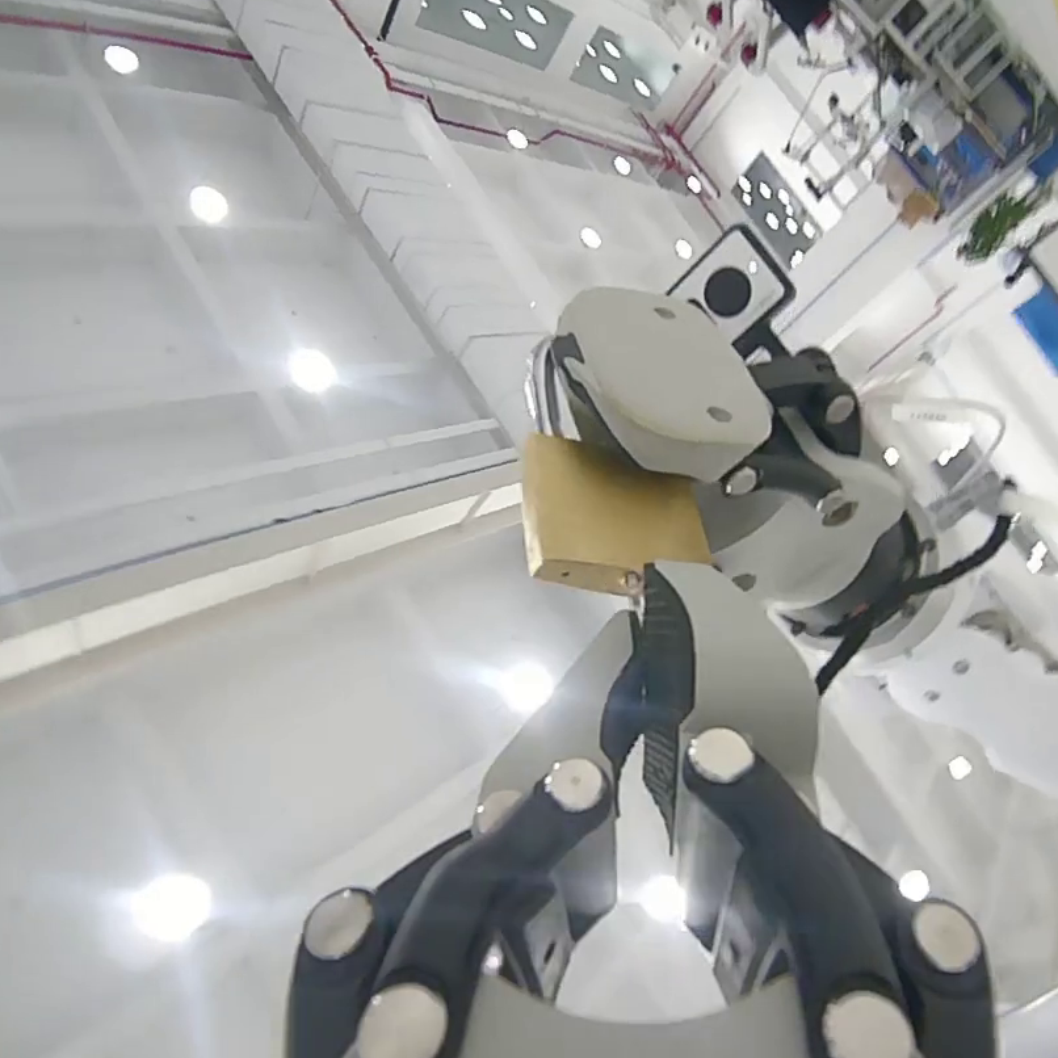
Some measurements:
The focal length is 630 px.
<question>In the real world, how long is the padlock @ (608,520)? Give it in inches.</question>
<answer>Around 1.7 in.</answer>
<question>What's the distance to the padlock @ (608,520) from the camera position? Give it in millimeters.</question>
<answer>Around 131 mm.</answer>
